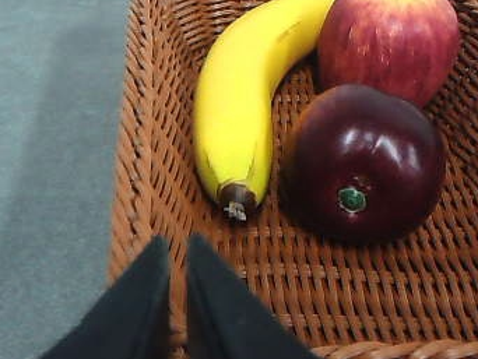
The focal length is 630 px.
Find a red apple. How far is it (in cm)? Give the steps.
Pixel: (389, 37)
Edges: (325, 24), (457, 49)
Size in the image = sqrt((457 - 325)^2 + (49 - 24)^2) = 134 px
Physical size: about 6.5 cm
Depth = focal length * physical size / size in the image = 630 * 6.5 / 134 = 30.6 cm
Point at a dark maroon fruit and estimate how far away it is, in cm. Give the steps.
Pixel: (365, 152)
Edges: (287, 146), (440, 185)
Size in the image = sqrt((440 - 287)^2 + (185 - 146)^2) = 158 px
Physical size: about 6.0 cm
Depth = focal length * physical size / size in the image = 630 * 6.0 / 158 = 23.9 cm
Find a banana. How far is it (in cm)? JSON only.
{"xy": [256, 50], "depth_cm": 32.8}
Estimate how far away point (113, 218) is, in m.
0.216
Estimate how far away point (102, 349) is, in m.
0.082
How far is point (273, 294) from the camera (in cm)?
24.7
